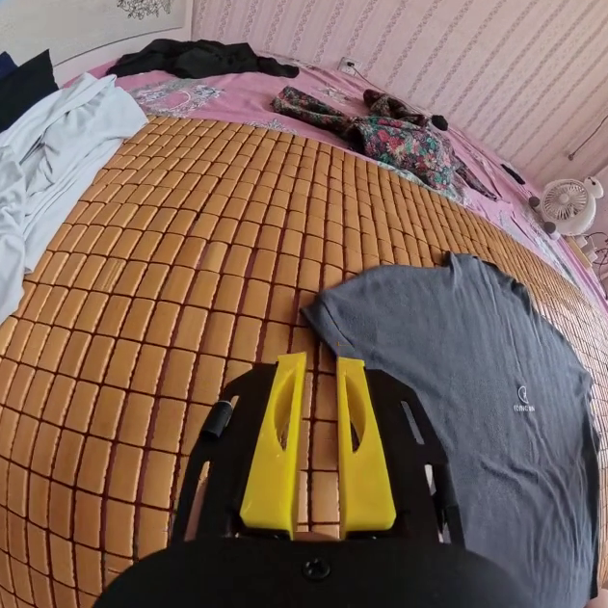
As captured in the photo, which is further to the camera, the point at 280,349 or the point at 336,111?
the point at 336,111

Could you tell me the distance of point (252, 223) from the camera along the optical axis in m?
0.278

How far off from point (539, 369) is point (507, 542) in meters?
0.257

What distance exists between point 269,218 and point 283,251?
5.2cm

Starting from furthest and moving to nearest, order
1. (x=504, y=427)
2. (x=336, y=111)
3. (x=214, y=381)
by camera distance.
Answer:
(x=336, y=111), (x=504, y=427), (x=214, y=381)

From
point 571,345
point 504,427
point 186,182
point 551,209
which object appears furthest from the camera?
point 551,209

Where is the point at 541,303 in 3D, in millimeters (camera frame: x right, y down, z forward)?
(460, -24, 408)

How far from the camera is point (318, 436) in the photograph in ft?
0.583

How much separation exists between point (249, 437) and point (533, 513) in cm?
33.7

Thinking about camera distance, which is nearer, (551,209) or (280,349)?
(280,349)

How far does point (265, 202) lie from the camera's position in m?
0.303

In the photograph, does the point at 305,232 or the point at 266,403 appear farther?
the point at 305,232

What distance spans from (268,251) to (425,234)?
24.9 cm

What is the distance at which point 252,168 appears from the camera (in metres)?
0.341

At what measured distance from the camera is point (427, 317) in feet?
0.890

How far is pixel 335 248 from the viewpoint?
290mm

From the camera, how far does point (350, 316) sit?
0.240m

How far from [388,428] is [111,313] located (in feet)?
0.710

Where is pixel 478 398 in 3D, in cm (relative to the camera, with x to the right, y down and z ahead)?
(18.2, 9.2, 23.3)

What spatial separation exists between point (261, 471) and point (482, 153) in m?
1.375

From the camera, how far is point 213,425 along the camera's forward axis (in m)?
0.077

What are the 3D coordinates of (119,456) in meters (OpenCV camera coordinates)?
(-0.124, 0.092, 0.136)

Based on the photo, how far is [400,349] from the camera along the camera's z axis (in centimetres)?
23.6
